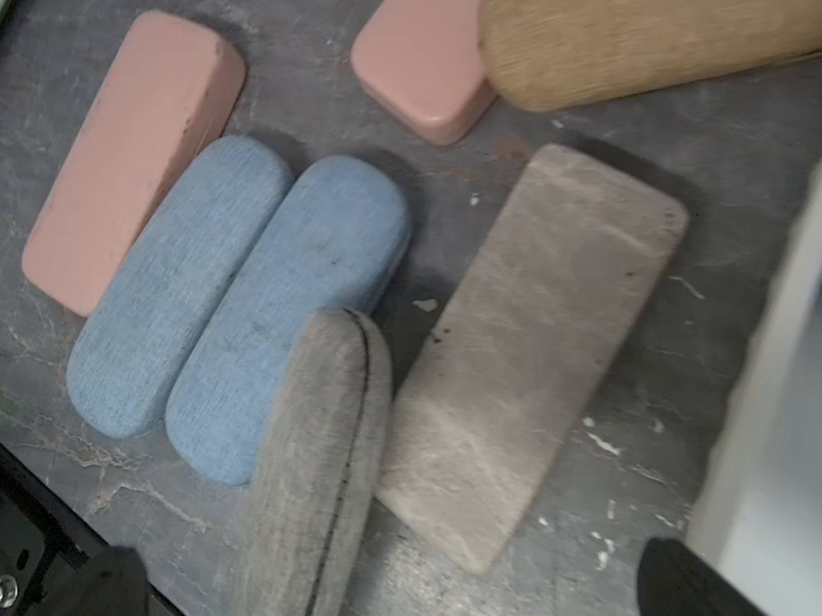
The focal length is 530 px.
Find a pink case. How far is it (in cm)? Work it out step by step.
Location: (163, 104)
Opposite edges: (61, 303), (203, 26)
Size in the image = √((203 − 61)² + (303 − 26)²) = 311 px
Actual size ≈ 16.1 cm
Depth = focal length × actual size ÷ size in the image = 530 × 16.1 ÷ 311 = 27.4 cm
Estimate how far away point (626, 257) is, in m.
0.205
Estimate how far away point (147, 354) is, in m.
0.257
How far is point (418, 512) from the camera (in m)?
0.212
